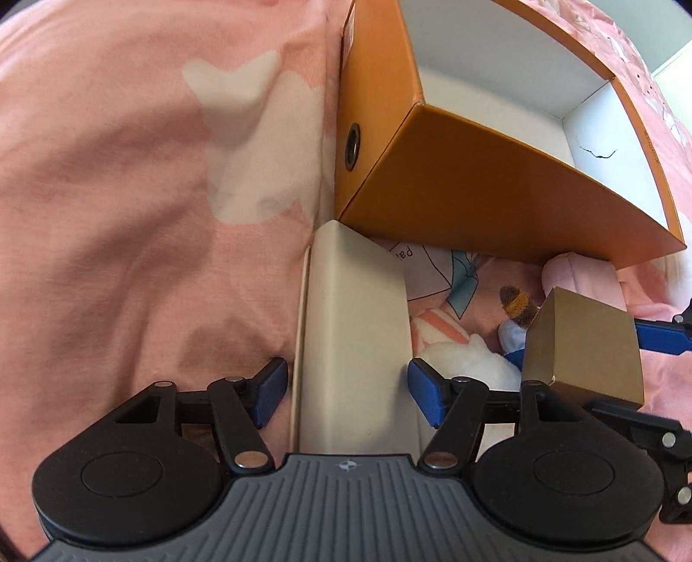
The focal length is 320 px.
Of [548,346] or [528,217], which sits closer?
[548,346]

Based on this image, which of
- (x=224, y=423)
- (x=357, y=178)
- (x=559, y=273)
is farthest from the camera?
(x=559, y=273)

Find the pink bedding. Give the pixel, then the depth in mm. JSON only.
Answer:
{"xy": [129, 194], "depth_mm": 89}

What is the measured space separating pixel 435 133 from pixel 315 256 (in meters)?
0.094

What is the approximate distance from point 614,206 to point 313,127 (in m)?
0.186

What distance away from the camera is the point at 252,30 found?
0.158m

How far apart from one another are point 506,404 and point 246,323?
11.0 centimetres

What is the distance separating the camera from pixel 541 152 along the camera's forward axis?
105 mm

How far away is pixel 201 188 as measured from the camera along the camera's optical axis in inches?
5.04

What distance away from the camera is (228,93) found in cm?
12.8

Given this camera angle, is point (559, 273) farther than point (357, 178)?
Yes

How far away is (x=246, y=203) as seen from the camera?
0.498ft

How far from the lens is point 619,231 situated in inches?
6.20

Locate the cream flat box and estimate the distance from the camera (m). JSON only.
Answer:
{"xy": [355, 337], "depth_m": 0.149}

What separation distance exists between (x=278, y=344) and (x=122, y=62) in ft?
0.477

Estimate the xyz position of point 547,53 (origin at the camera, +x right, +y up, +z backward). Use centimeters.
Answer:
(20.8, 24.3, -21.7)

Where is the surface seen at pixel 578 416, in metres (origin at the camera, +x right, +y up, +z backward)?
(0.062, -0.035, -0.065)

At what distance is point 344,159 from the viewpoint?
178mm

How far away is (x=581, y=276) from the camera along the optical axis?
0.192 meters
